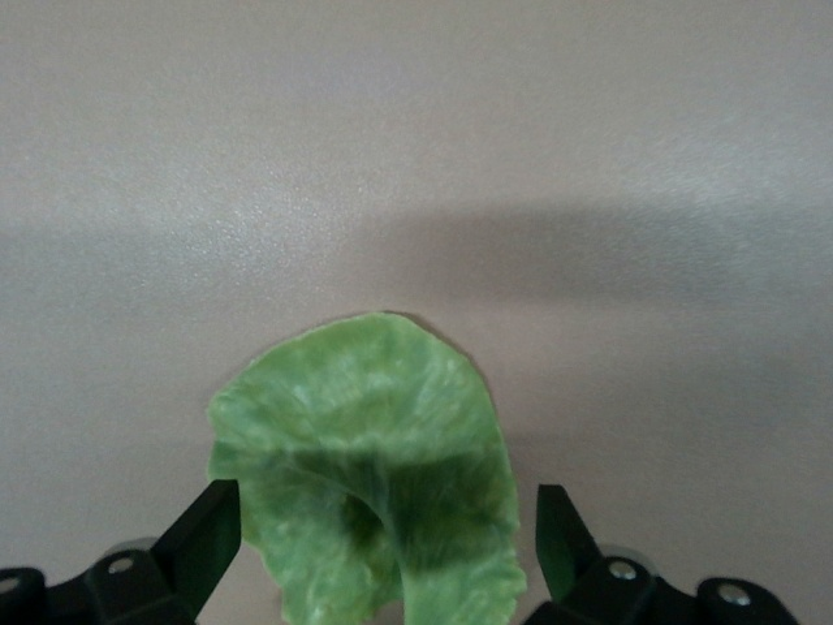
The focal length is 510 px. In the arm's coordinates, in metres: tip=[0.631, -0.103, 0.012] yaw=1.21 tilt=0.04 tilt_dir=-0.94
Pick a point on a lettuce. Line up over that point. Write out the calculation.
Lettuce: at (359, 436)
Spot straight below the gripper: (388, 509)
Error right in the image ~ -0.010 m
Error up in the image ~ 0.023 m
Image right, in the arm's axes = (cos(yaw), sin(yaw)) = (cos(1.21), sin(1.21)) = (0.353, 0.936)
Image up, in the arm's axes = (-sin(yaw), cos(yaw)) = (-0.936, 0.353)
Move = error right * image right + error up * image up = -0.010 * (0.353, 0.936) + 0.023 * (-0.936, 0.353) = (-0.025, -0.001) m
New position = tip + move = (0.631, -0.103) + (-0.025, -0.001) = (0.606, -0.104) m
Distance to move = sqrt((-0.025)**2 + (-0.001)**2) = 0.025 m
Already lined up (within 0.02 m)? 0.025 >= 0.02, so no
